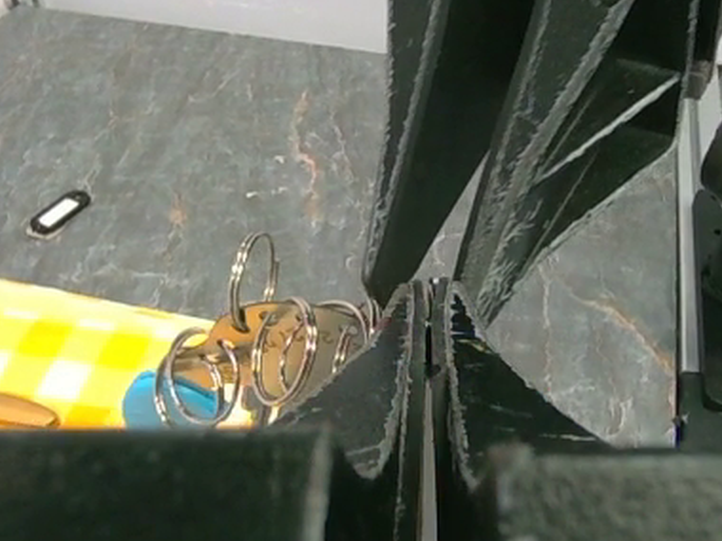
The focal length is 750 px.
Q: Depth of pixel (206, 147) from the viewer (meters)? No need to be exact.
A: 0.63m
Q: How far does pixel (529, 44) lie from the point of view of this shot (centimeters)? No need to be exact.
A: 15cm
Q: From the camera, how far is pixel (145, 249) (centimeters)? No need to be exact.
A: 55cm
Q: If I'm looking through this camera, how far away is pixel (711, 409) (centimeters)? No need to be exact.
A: 43cm
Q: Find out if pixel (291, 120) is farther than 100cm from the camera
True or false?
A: false
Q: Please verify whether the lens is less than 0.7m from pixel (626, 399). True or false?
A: true
